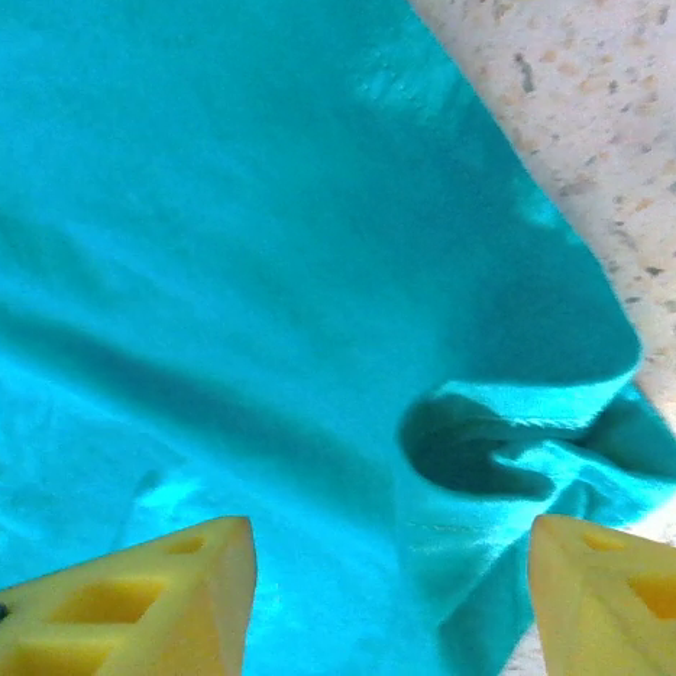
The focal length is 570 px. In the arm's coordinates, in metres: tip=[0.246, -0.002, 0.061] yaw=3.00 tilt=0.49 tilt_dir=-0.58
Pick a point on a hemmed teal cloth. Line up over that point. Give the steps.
Hemmed teal cloth: pixel (246, 269)
Where the gripper would land: (452, 465)
Gap right in the image ≈ -0.068 m
Gap up in the image ≈ 0.035 m
Image right, in the arm's axes = (cos(yaw), sin(yaw)) = (cos(3.00), sin(3.00)) = (-0.990, 0.141)
Image up, in the arm's axes = (-sin(yaw), cos(yaw)) = (-0.141, -0.990)
Move = gap right * image right + gap up * image up = -0.068 * (-0.990, 0.141) + 0.035 * (-0.141, -0.990) = (0.062, -0.044) m
Target = tip + move = (0.246, -0.002) + (0.062, -0.044) = (0.308, -0.046) m
Distance to move = sqrt(0.062^2 + (-0.044)^2) = 0.076 m
Already lined up (within 0.02 m)? 0.076 >= 0.02, so no
